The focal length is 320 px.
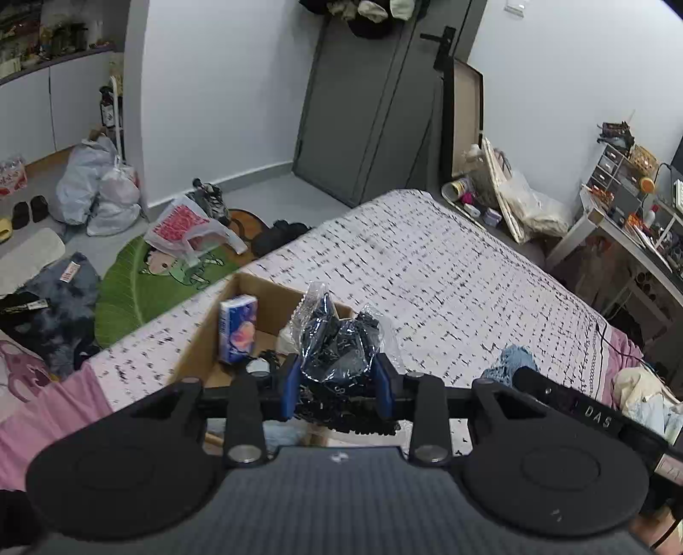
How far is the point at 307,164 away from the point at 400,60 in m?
0.796

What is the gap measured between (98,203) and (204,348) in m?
1.205

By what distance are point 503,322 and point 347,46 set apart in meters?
1.395

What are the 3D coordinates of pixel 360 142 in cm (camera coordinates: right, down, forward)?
(10.5, -68.8, 143.3)

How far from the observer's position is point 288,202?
155.0 cm

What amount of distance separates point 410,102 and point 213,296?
119.9cm

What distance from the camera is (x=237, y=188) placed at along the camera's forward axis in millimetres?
1512

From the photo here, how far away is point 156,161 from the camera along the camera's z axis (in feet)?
3.497

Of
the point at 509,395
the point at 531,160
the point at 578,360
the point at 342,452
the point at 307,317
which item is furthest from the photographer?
the point at 531,160

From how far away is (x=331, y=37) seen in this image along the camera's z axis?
3.989 ft

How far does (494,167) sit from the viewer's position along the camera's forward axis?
0.868 meters

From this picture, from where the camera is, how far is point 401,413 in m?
0.098

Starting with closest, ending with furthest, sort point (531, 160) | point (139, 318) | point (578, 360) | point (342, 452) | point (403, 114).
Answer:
point (342, 452) < point (578, 360) < point (139, 318) < point (531, 160) < point (403, 114)

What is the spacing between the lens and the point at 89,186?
3.224ft

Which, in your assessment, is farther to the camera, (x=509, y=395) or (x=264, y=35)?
(x=264, y=35)

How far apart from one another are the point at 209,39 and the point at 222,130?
17.40 inches

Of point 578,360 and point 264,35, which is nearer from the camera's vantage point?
point 578,360

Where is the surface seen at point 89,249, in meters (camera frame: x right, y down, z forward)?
(-1.008, -0.141, 0.992)

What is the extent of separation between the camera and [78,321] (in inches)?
30.06

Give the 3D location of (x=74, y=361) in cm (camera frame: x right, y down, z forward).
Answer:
(-77.2, 22.4, 67.1)

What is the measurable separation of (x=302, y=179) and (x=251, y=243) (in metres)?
0.716

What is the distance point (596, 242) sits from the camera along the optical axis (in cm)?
83.0

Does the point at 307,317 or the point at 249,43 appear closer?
the point at 307,317
